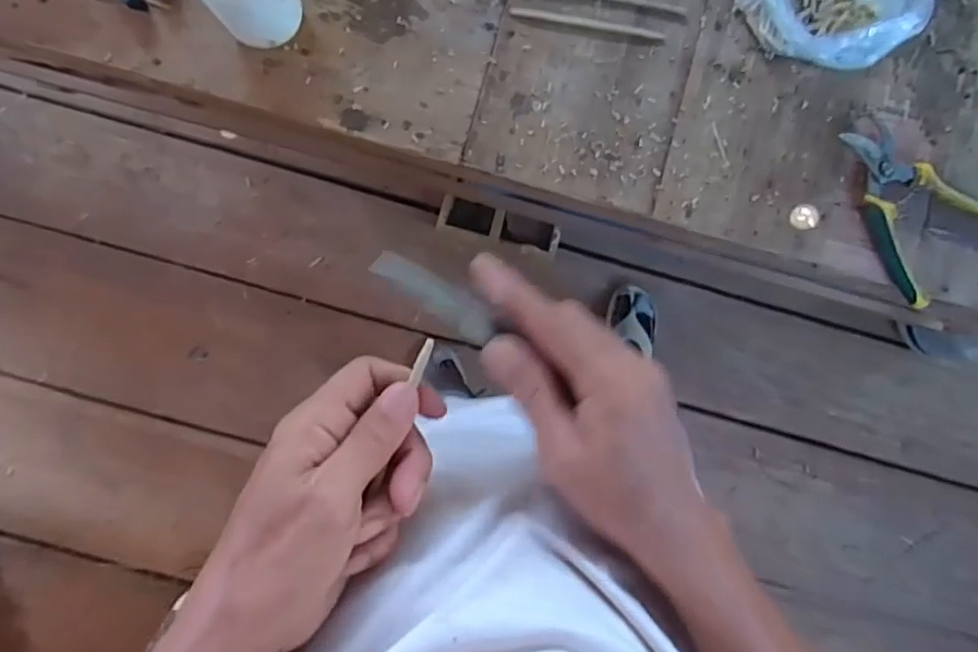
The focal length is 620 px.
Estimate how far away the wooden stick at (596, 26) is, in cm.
62.2
